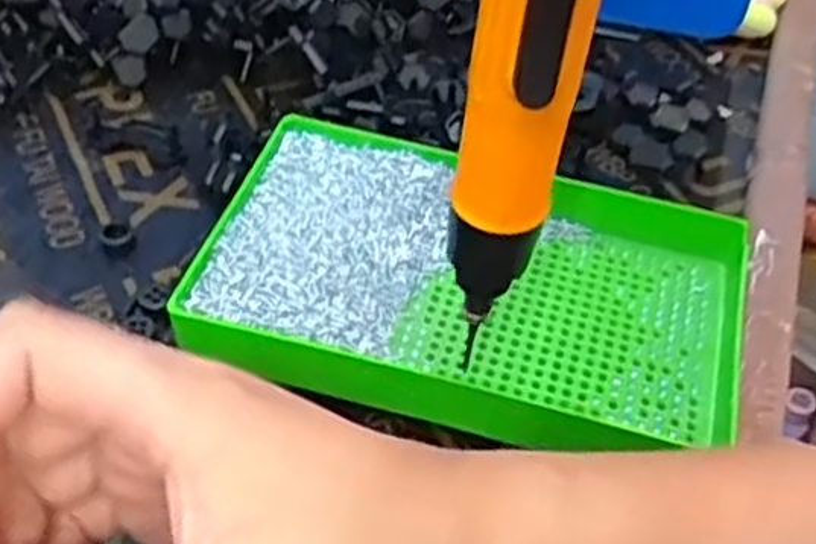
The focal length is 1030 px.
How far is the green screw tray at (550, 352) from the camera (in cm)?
48.7
